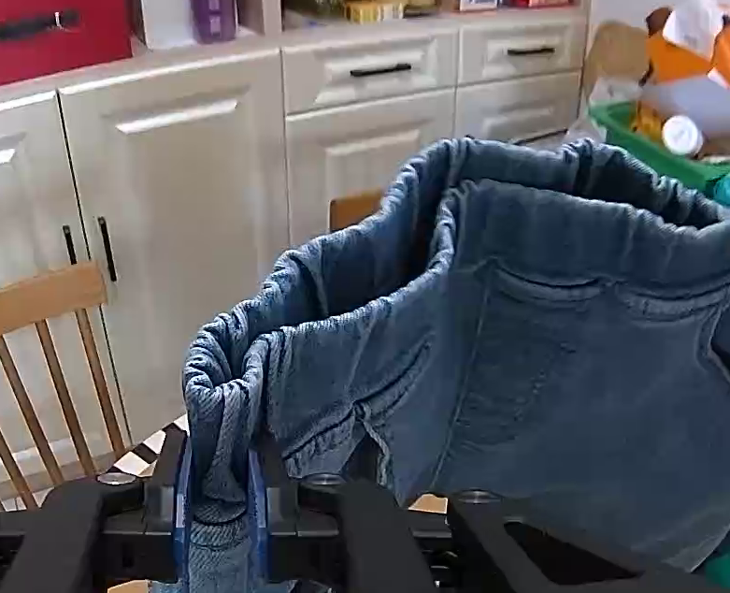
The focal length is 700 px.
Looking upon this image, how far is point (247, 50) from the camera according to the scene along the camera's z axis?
4.181 feet

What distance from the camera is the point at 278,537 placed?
94 mm

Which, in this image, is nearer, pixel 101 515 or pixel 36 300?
pixel 101 515

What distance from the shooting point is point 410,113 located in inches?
60.00

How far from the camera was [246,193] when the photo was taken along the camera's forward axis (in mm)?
1429

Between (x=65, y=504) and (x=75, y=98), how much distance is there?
1.223 m

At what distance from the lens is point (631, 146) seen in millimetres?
1191

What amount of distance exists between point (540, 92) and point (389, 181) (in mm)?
473

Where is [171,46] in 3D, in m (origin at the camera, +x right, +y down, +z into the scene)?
(-0.365, -0.490, 1.270)

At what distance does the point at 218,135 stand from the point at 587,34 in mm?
997

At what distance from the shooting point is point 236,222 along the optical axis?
145.6 centimetres

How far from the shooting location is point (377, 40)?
1387mm

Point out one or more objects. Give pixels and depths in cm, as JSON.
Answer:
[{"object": "red box", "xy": [17, 23], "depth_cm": 106.6}]

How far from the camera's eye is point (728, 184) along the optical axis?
1072 mm

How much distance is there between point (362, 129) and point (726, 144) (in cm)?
76.3

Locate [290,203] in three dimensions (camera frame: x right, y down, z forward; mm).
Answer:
(-159, -199, 1494)

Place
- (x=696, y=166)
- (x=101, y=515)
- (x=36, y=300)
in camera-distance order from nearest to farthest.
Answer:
(x=101, y=515) < (x=36, y=300) < (x=696, y=166)

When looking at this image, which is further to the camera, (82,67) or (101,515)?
(82,67)
